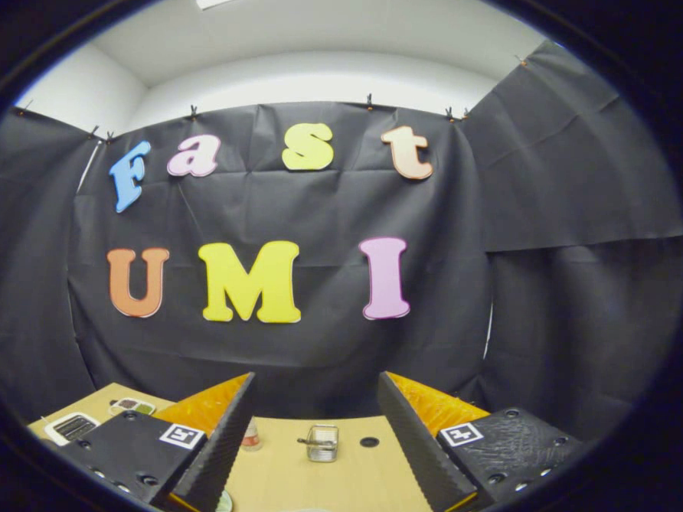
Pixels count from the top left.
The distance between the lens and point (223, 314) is 0.76 m.
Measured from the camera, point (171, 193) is 0.78 m away.
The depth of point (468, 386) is 0.76 m.
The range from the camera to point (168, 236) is 0.76 m.
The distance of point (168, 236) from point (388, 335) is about 0.91 m.
